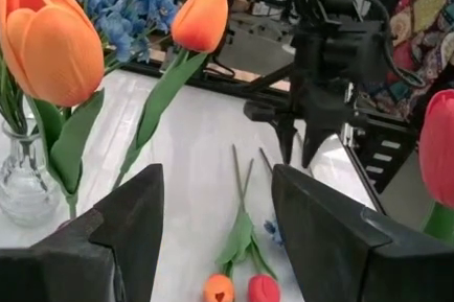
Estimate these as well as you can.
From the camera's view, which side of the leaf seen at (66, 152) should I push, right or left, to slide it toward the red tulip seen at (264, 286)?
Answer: Left
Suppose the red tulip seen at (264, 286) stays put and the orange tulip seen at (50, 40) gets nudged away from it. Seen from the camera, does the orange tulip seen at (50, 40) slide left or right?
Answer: Left
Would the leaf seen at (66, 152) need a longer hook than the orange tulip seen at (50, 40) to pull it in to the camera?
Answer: Yes
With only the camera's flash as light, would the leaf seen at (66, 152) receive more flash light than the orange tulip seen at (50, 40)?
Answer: No
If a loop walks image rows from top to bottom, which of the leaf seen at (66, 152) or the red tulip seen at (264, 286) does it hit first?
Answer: The leaf
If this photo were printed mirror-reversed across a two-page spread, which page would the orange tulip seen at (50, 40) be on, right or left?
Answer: Right
